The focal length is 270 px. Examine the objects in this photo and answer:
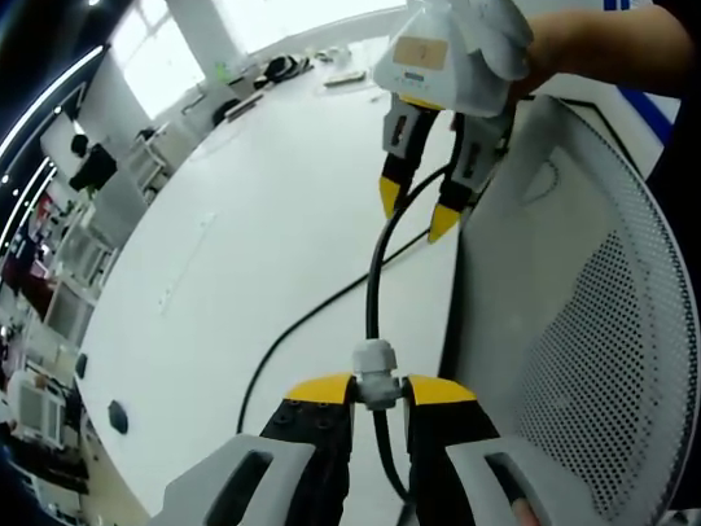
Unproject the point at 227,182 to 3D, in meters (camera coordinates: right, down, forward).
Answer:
(-0.366, -0.232, 0.728)

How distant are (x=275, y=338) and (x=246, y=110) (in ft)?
4.00

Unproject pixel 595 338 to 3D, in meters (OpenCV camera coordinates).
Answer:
(0.151, 0.050, 0.116)

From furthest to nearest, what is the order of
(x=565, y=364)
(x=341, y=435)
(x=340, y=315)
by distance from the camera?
1. (x=340, y=315)
2. (x=565, y=364)
3. (x=341, y=435)

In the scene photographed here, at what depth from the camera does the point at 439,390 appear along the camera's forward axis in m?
0.09

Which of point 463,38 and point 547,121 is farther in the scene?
point 547,121

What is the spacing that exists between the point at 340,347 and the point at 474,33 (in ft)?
1.13

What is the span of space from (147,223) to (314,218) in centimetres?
81.6

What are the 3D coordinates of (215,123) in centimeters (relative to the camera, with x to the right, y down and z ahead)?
(-77.8, -76.4, 127.3)

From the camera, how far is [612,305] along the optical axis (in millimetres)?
108

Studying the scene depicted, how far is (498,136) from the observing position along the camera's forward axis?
0.478ft

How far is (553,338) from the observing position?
158 mm

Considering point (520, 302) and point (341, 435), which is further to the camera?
point (520, 302)

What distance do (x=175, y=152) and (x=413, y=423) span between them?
3547mm

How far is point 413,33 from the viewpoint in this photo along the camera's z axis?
0.09 meters

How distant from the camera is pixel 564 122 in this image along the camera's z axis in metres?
0.15

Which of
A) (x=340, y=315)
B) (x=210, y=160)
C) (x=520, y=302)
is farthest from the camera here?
(x=210, y=160)

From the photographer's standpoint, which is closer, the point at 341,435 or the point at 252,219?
the point at 341,435

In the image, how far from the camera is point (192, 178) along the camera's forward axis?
88.3cm

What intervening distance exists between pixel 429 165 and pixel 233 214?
1.481 feet

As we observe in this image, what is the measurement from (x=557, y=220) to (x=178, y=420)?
0.60m

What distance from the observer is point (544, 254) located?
18.9 centimetres

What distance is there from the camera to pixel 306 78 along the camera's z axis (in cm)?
113.9
